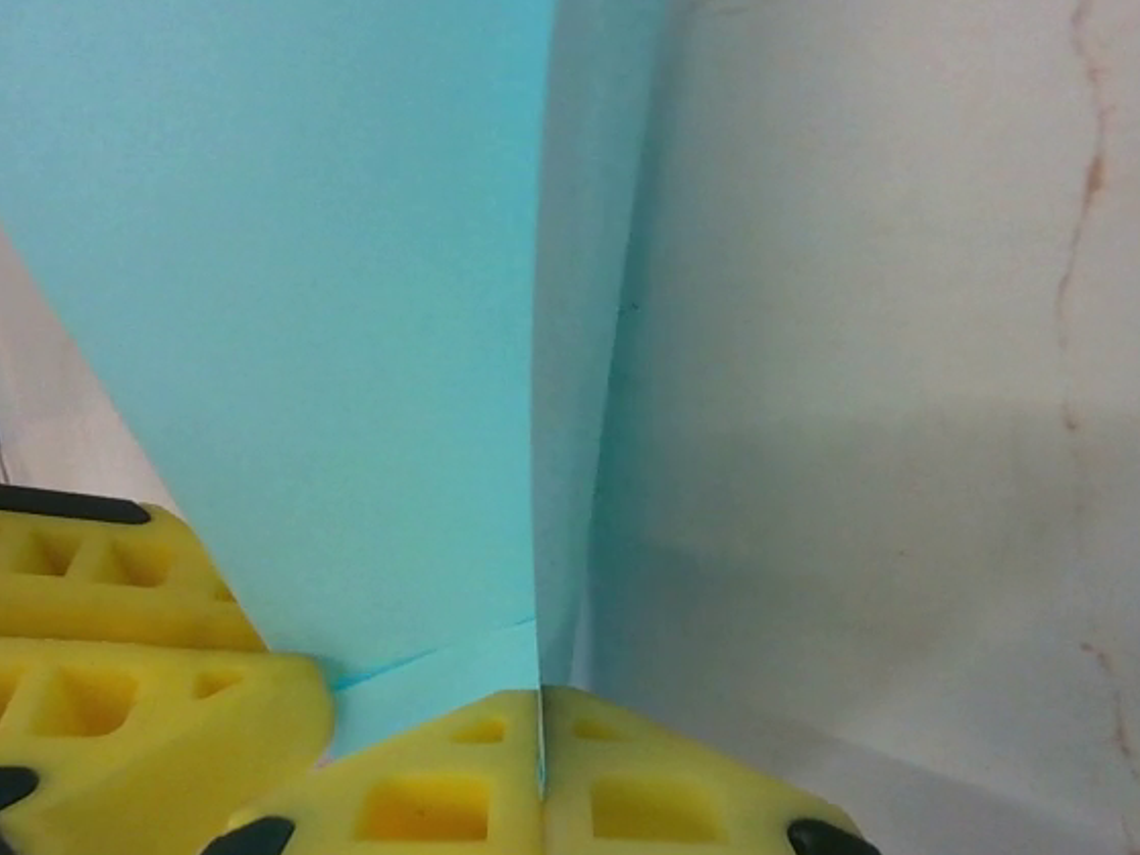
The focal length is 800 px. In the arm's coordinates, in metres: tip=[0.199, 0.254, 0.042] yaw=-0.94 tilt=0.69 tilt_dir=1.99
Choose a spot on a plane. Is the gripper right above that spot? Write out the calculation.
Plane: pixel (292, 262)
Going straight down, the gripper lands at: (678, 621)
Error right in the image: about -0.034 m
Error up in the image: about 0.052 m
Image right, in the arm's axes = (cos(yaw), sin(yaw)) = (cos(-0.94), sin(-0.94)) = (0.590, -0.808)
Image up, in the arm's axes = (-sin(yaw), cos(yaw)) = (0.808, 0.590)
Move = error right * image right + error up * image up = -0.034 * (0.590, -0.808) + 0.052 * (0.808, 0.590) = (0.022, 0.058) m
Target = tip + move = (0.199, 0.254) + (0.022, 0.058) = (0.221, 0.312) m
Distance to move = sqrt(0.022^2 + 0.058^2) = 0.062 m
Lined up (within 0.02 m)? 0.062 >= 0.02, so no
